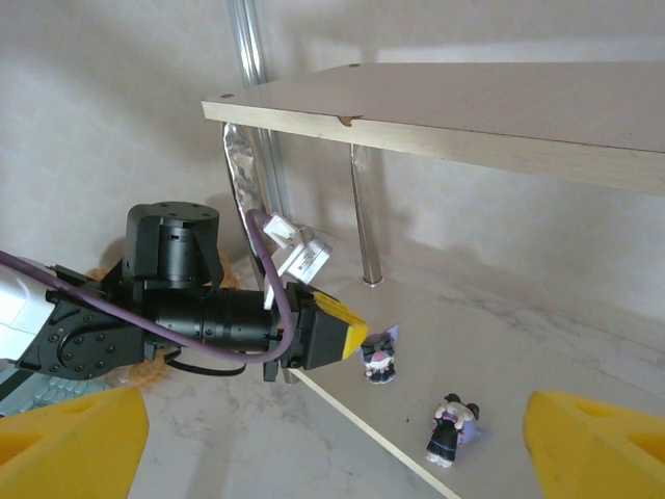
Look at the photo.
Operator: to bring the top board at pixel x=578, y=122 to the figurine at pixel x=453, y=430, closer to camera or farther from camera?
1) farther 2) closer
Robot: 1
Operator: If the figurine is your reference, is the top board at pixel x=578, y=122 up or down in this image?
1) down 2) up
Robot: 2
Operator: Assuming the gripper does not move, does the top board at pixel x=578, y=122 need to slide leftward to line up with it?
1) Yes 2) No
Robot: 1
Operator: Is the gripper to the right or left of the figurine in the image?
1) right 2) left
Robot: 2
